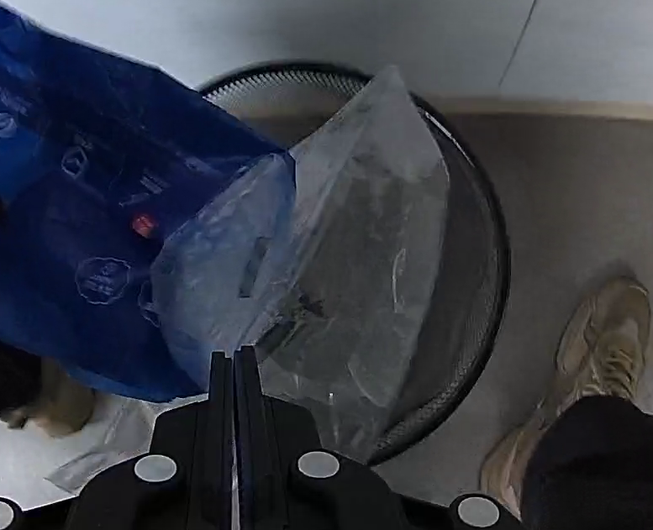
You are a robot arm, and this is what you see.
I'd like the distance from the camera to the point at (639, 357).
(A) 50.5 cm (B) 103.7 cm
A
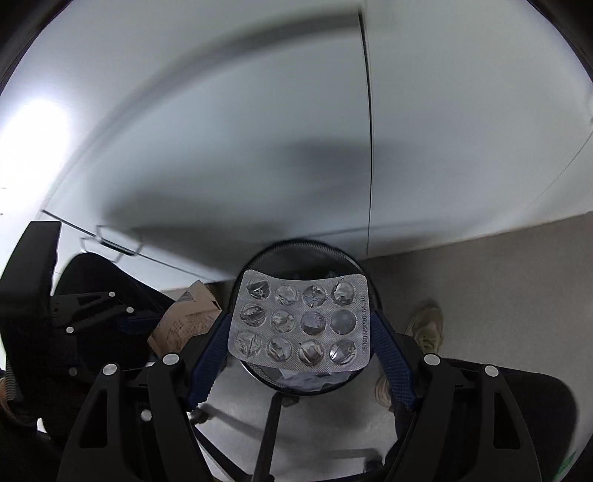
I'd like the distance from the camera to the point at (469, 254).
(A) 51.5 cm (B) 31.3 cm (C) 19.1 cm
A
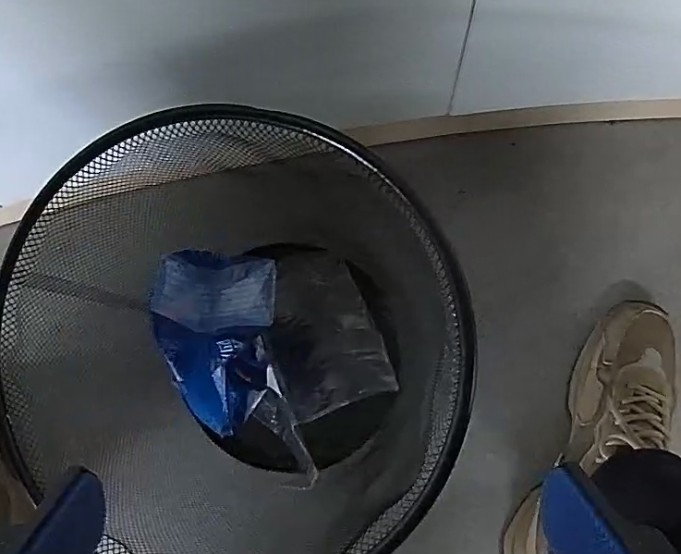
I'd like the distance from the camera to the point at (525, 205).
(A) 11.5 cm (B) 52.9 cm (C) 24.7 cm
B
